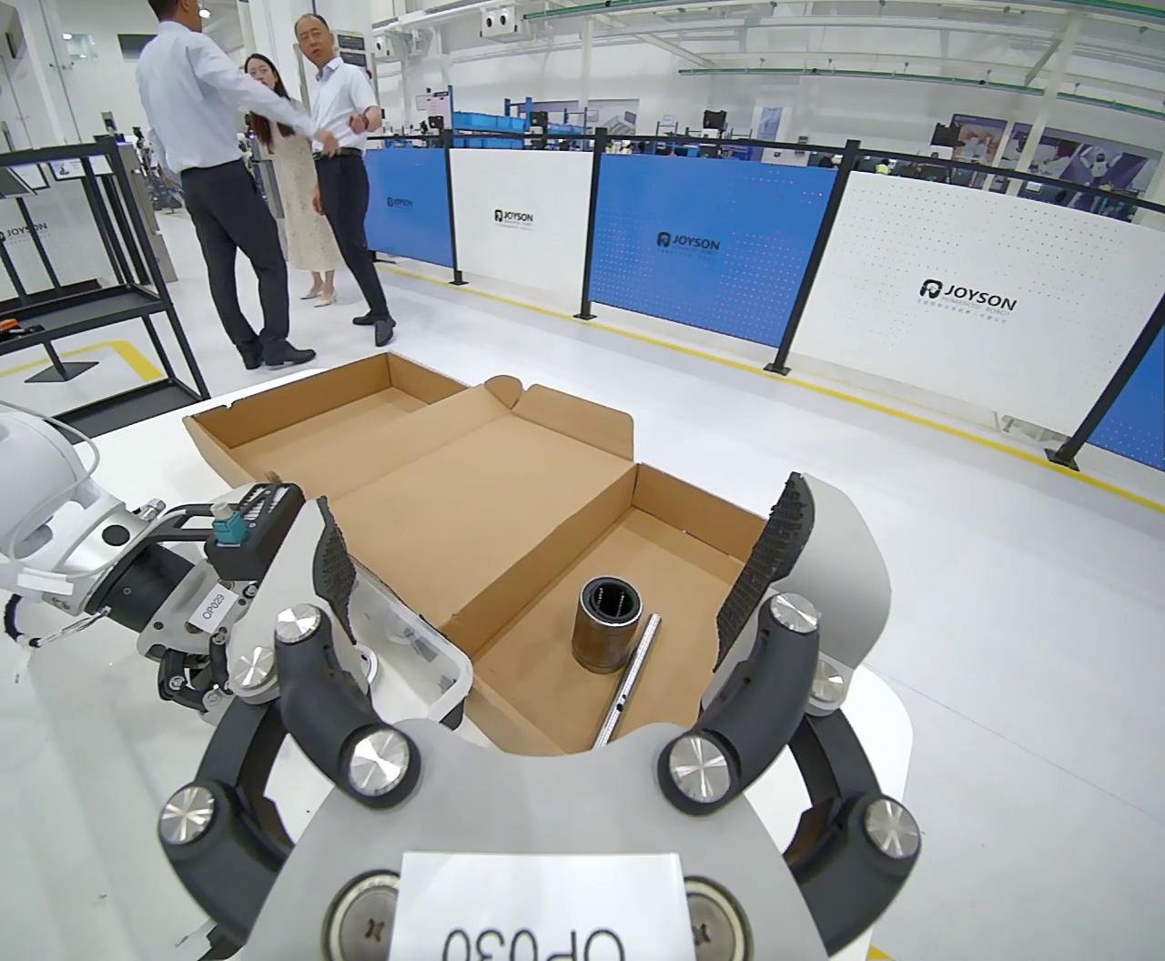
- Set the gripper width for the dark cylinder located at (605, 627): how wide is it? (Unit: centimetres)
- Side to side, the width of the dark cylinder located at (605, 627) is about 5.0 centimetres.
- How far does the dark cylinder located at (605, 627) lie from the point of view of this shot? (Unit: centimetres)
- From the lens, the dark cylinder located at (605, 627) is about 33.9 centimetres away.
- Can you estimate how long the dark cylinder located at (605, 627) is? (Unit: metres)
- End to end, the dark cylinder located at (605, 627) spans about 0.082 metres.
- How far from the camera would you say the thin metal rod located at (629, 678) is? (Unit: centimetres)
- The camera sees the thin metal rod located at (629, 678) at a depth of 36.3 centimetres.
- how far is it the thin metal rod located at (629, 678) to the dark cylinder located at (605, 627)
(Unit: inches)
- The direct distance between the thin metal rod located at (629, 678) and the dark cylinder located at (605, 627) works out to 2.4 inches.
